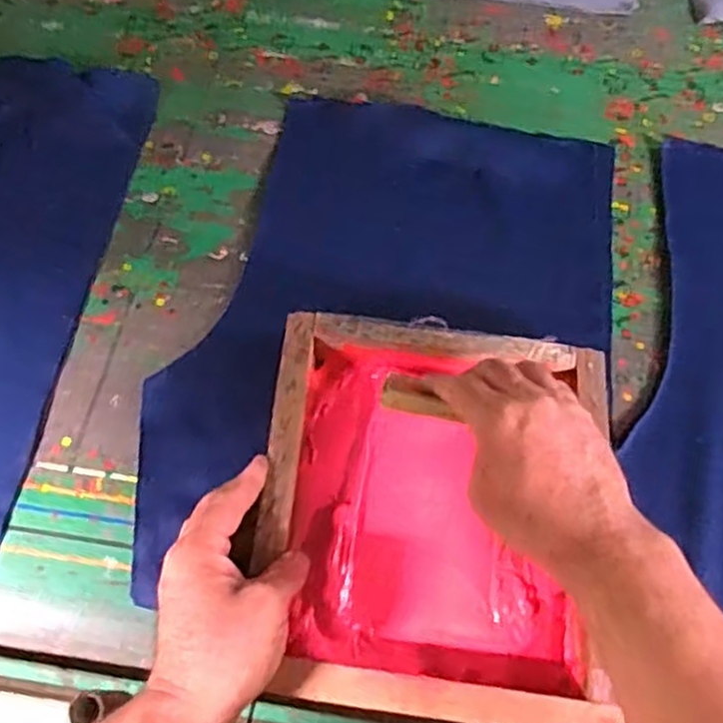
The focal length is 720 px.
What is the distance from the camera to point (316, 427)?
0.569m

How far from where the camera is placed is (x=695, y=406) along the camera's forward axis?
1.898 feet

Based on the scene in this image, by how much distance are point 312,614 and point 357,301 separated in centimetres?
25.1

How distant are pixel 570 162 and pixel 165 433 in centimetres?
44.9

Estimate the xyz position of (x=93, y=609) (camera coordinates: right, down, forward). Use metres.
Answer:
(-0.192, 0.176, 0.524)

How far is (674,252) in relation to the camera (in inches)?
24.94

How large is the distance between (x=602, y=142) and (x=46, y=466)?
1.920 feet

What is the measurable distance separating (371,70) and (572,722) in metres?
0.597

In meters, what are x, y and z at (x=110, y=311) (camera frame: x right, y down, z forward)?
(-0.214, -0.044, 0.606)

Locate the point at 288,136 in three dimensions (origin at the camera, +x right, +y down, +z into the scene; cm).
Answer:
(-7.0, -21.4, 66.7)

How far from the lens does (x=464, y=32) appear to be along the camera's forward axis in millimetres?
749

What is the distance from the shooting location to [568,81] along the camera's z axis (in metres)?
0.728

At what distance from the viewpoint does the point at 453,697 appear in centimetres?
46.9

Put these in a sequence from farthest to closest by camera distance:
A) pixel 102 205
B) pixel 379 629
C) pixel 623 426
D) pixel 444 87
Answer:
pixel 444 87 → pixel 102 205 → pixel 623 426 → pixel 379 629

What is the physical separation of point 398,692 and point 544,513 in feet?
0.531

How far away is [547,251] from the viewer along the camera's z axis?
2.101ft

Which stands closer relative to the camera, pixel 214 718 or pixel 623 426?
pixel 214 718

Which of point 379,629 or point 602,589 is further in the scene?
point 379,629

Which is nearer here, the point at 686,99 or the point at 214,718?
the point at 214,718

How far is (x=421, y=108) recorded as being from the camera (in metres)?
0.703

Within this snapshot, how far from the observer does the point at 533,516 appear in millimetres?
401

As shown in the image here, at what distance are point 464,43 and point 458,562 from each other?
0.528m

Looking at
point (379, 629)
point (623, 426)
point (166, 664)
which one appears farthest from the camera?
point (623, 426)
